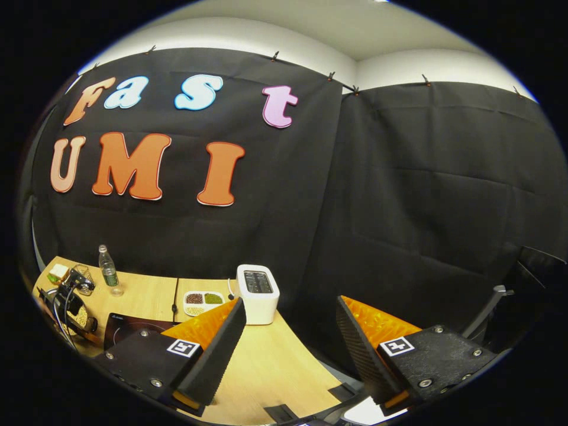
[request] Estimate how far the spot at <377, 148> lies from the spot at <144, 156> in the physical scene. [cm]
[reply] 90.3
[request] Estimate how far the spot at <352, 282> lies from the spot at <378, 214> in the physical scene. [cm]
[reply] 34.1
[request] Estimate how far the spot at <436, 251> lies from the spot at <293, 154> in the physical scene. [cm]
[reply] 69.1
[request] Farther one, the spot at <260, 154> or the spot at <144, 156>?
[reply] spot at <260, 154>
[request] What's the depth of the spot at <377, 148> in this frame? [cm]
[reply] 67.3
